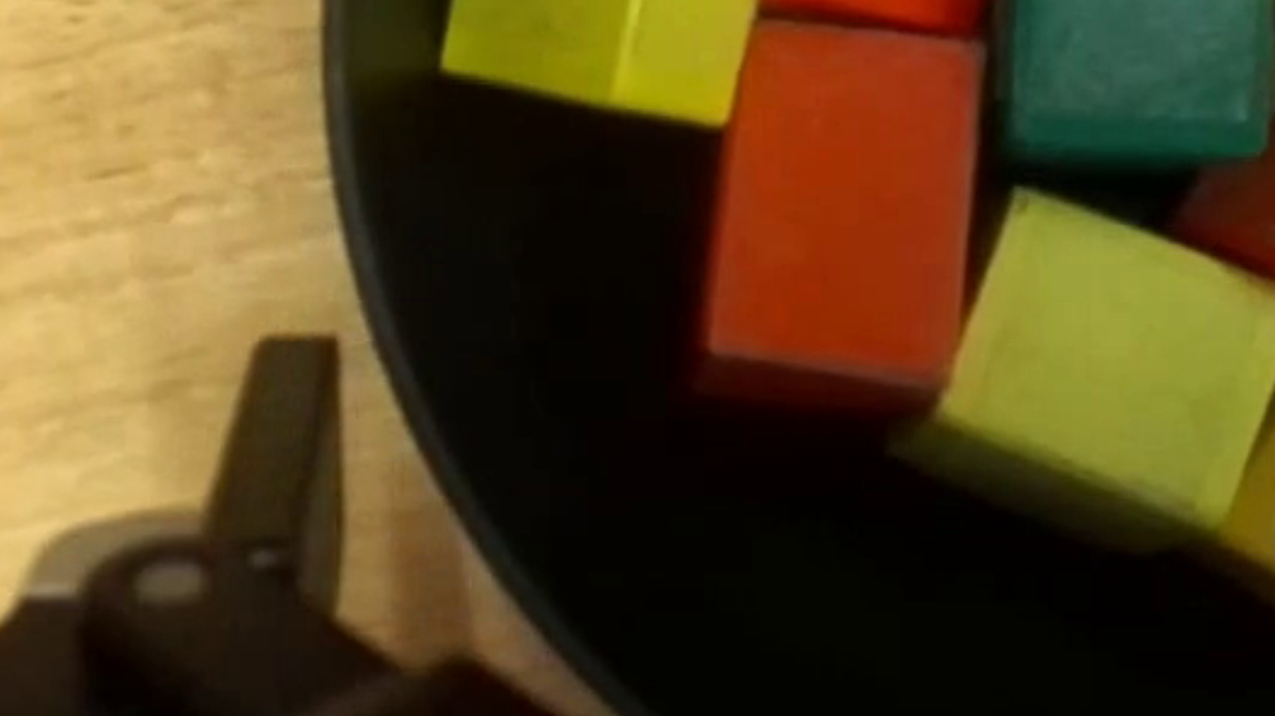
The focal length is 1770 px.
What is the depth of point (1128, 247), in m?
0.194
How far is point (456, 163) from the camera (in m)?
0.192
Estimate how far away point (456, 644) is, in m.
0.228
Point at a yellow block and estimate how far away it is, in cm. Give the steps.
Location: (1118, 361)
Opposite edges: (967, 322), (1253, 441)
Apparent size = √((1253 - 967)² + (441 - 322)²) = 310 px
Physical size ≈ 3.3 cm
Distance from the camera = focal length · physical size / apparent size = 1770 · 3.3 / 310 = 18.8 cm
